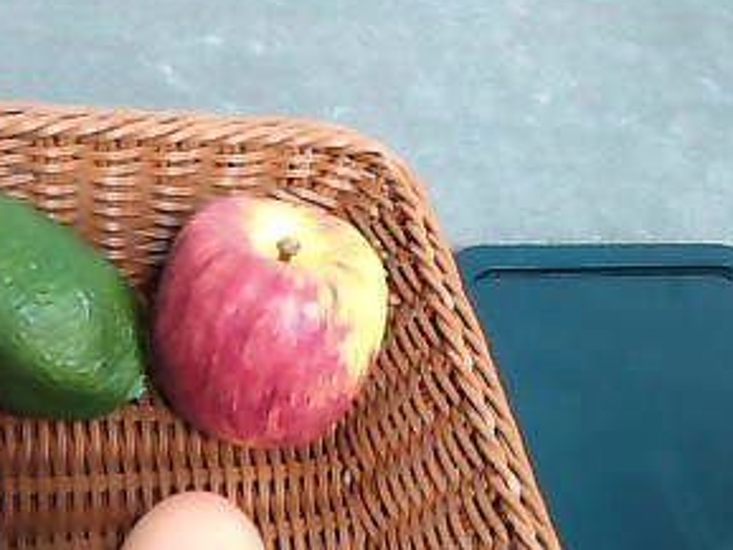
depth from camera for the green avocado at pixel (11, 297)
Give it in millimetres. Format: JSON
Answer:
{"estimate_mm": 320}
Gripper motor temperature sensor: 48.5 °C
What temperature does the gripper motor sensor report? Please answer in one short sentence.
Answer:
The gripper motor sensor reports a temperature of 48.5 °C.
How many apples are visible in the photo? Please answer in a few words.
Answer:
One apple.
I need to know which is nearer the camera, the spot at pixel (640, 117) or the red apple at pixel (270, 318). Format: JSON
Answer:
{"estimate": "red apple at pixel (270, 318)"}
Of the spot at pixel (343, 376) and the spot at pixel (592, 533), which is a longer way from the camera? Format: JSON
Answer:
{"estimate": "spot at pixel (592, 533)"}
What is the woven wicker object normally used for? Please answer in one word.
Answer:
Storage
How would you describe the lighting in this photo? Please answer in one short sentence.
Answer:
The scene is brightly and fairly evenly lit.
